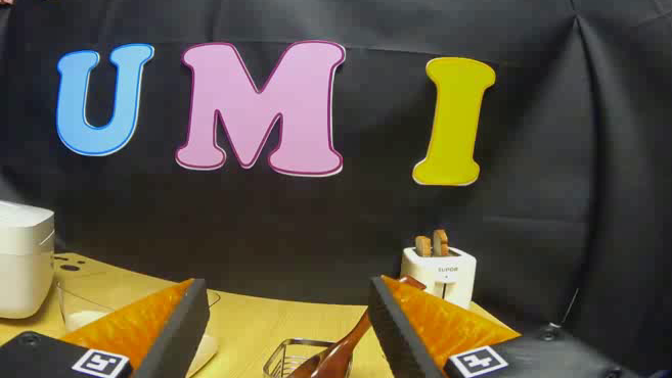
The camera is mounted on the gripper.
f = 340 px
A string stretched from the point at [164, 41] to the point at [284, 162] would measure 44.4 cm.
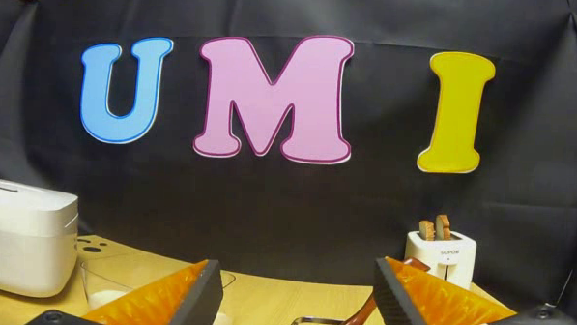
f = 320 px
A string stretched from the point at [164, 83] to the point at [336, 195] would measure 51.6 cm.
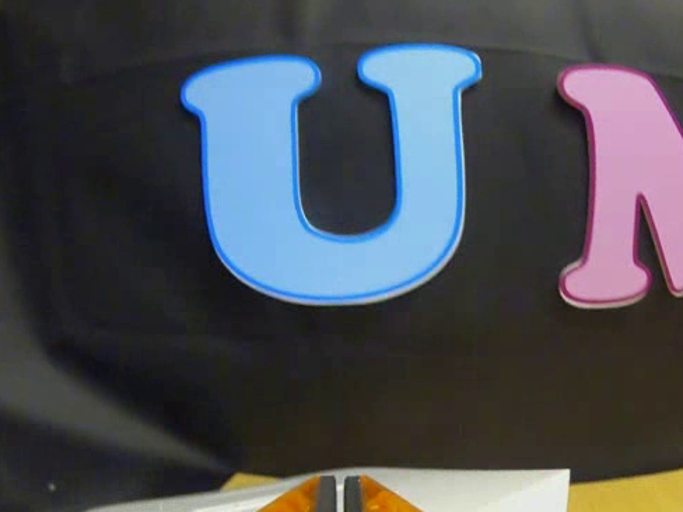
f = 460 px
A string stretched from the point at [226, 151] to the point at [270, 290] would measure 18.7 cm.
